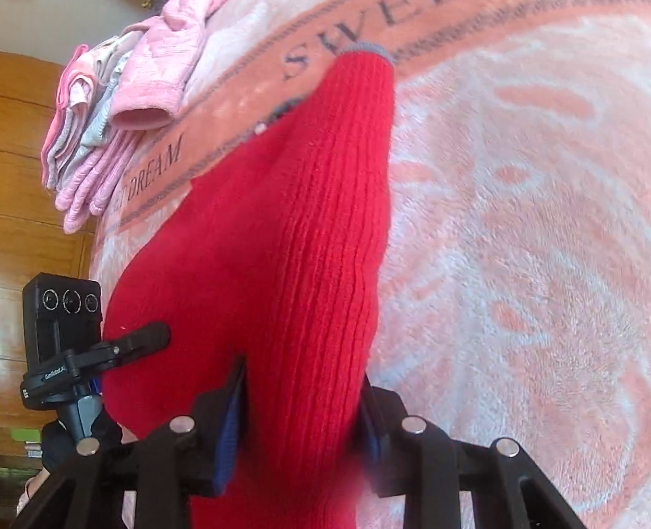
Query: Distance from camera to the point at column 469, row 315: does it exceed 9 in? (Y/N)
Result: N
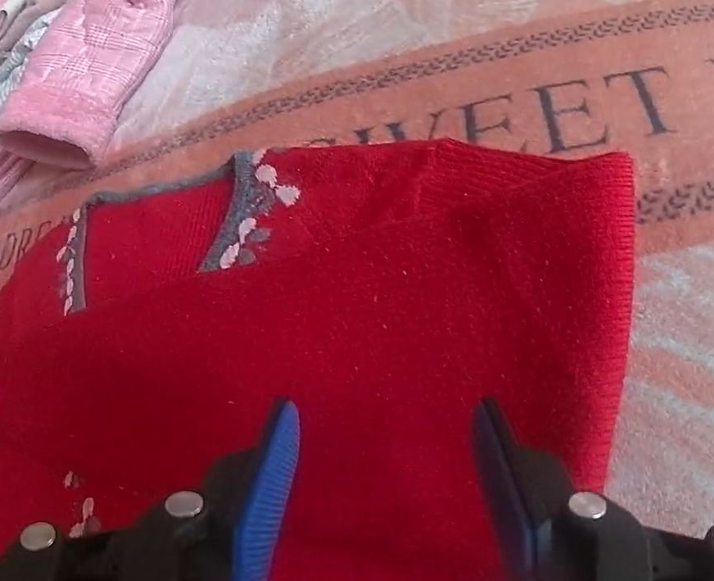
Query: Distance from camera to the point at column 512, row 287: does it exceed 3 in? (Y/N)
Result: Y
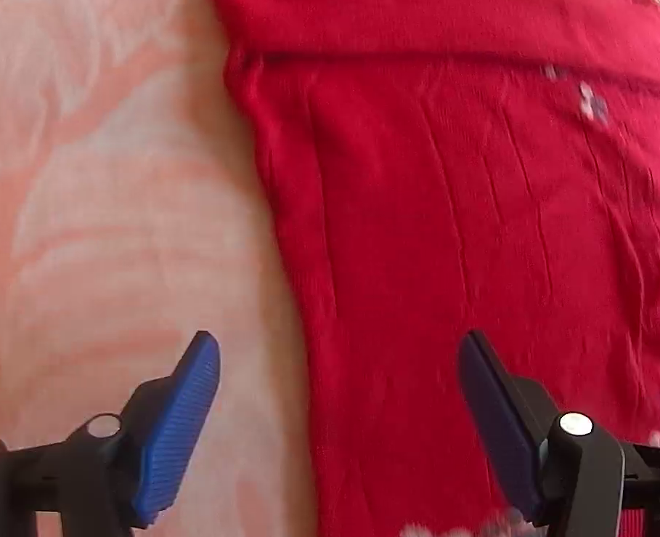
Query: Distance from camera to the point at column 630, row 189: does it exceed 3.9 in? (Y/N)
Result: Y
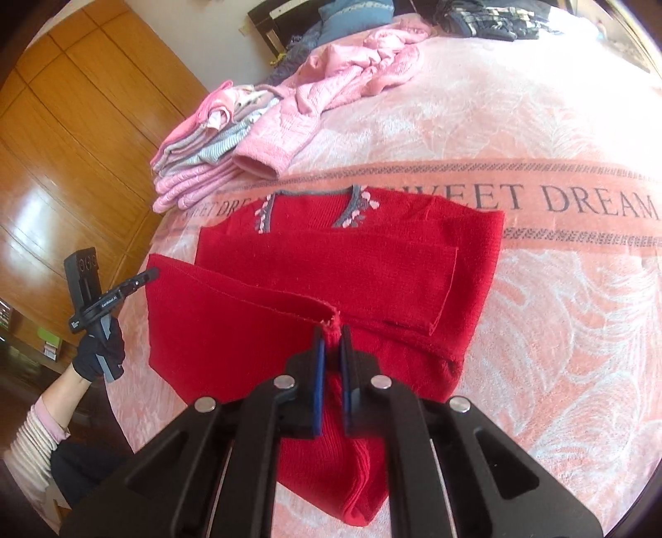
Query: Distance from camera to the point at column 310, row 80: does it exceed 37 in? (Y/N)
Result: N
